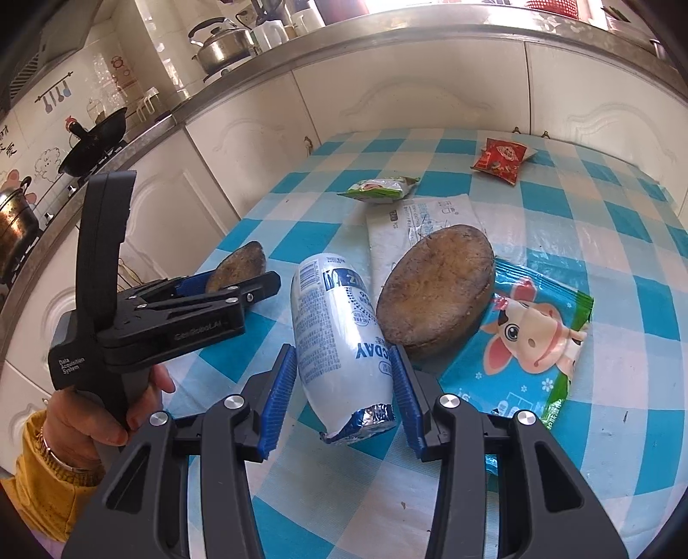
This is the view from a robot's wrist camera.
<question>Say the depth of pixel (216, 305). Use cm. Answer in JSON.</question>
<answer>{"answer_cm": 12.4}</answer>
<question>How far off is pixel (123, 345) from the bottle at pixel (340, 340) in cm? Answer in JSON.</question>
<answer>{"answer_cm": 10.1}</answer>
<question>Camera distance of pixel (511, 314) in cm? Answer in JSON.</question>
<answer>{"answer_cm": 11.9}</answer>
<question>Find the distance between the bottle at pixel (340, 340) and the camera. Use cm. Answer in JSON.</question>
<answer>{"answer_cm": 10.4}</answer>
<question>I need the actual distance from pixel (340, 167) to pixel (462, 154), not the on-screen one. Use cm. Answer in JSON.</question>
<answer>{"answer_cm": 16.6}</answer>
<question>closer to camera: pixel (340, 167) or pixel (123, 345)? Answer in JSON.</question>
<answer>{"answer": "pixel (123, 345)"}</answer>
<question>Please compare pixel (188, 244) and pixel (462, 154) and say which is nearer to the camera. Answer in JSON.</question>
<answer>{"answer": "pixel (462, 154)"}</answer>
<question>Please tell me the depth of pixel (441, 235) as seen from the camera. Use cm. Answer in JSON.</question>
<answer>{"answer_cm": 15.6}</answer>
